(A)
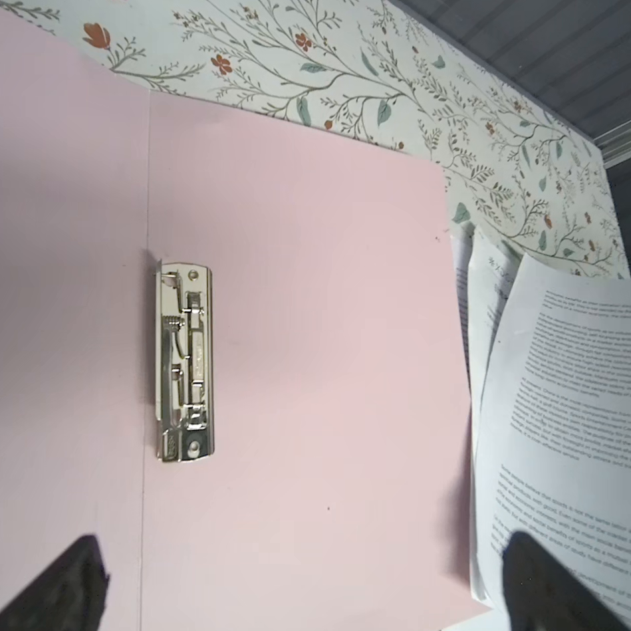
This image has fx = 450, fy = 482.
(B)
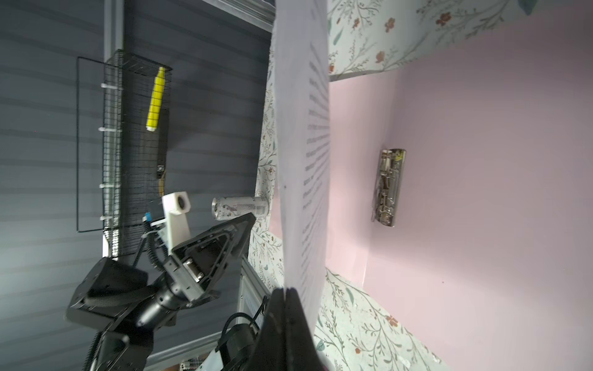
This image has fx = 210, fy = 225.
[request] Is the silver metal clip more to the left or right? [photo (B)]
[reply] right
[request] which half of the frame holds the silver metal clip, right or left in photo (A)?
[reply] left
